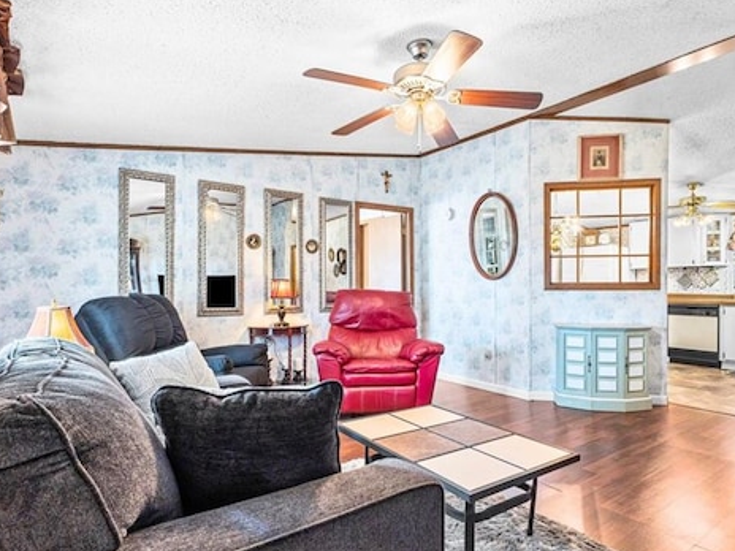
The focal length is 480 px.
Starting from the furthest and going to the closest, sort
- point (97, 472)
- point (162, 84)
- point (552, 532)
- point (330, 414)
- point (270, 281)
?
1. point (270, 281)
2. point (162, 84)
3. point (552, 532)
4. point (330, 414)
5. point (97, 472)

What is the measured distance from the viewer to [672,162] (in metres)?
5.29

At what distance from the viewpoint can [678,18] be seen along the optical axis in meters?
2.54

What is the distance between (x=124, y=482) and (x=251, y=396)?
0.96 ft

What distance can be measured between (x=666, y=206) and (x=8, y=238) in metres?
5.79

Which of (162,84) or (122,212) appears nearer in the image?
(162,84)

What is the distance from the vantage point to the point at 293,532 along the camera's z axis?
0.87 meters

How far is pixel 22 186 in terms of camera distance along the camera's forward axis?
4477mm

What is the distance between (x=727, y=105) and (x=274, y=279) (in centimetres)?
438

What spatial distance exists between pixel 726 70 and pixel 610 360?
2.24 meters

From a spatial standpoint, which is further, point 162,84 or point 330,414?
point 162,84

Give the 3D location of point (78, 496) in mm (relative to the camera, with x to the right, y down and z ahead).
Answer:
(-449, 346, 764)

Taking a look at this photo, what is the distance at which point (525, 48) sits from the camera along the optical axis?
2.89m

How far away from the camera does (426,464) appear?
1.80 metres

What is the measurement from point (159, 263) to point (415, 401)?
282cm

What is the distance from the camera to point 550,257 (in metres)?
4.32

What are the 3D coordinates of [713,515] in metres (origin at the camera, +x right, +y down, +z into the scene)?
(1.58, 1.09, 2.04)

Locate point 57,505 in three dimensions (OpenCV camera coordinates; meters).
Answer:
(-0.47, 0.35, 0.75)

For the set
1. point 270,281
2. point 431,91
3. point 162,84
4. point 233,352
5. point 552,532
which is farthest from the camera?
point 270,281

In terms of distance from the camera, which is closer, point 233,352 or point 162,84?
point 162,84

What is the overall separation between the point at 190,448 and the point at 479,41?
2082mm

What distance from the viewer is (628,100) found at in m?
3.71

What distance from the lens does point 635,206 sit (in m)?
4.21
